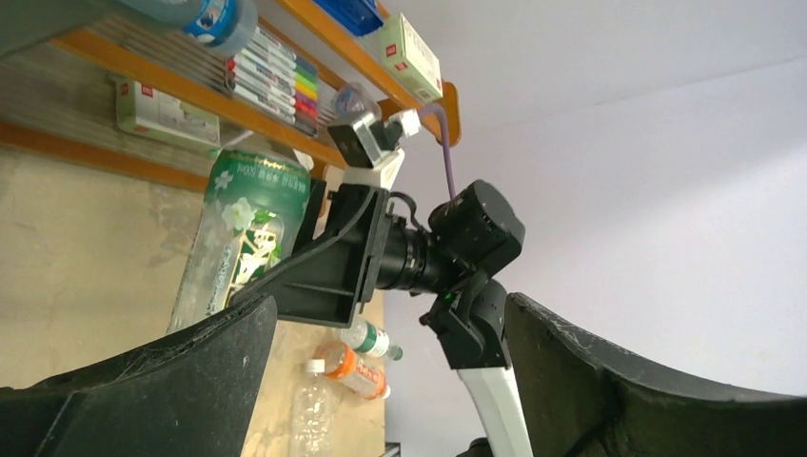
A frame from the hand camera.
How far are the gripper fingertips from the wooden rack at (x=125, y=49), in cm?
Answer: 34.5cm
